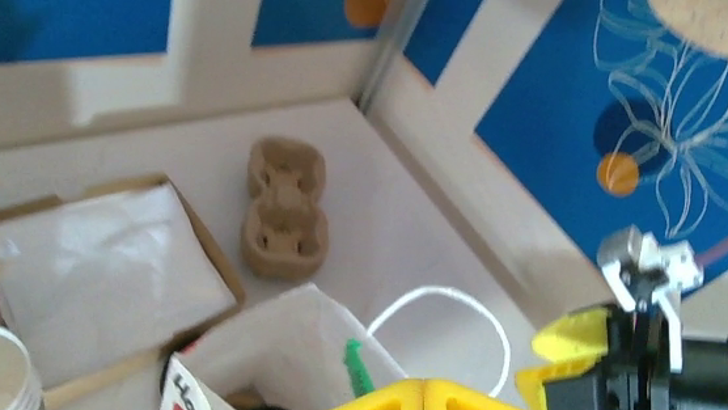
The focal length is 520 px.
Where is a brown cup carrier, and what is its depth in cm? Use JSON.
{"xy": [286, 227], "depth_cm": 70.1}
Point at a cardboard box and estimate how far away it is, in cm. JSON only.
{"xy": [64, 392], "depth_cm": 48.2}
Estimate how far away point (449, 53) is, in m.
0.885
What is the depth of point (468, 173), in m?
0.927
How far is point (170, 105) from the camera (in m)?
0.767
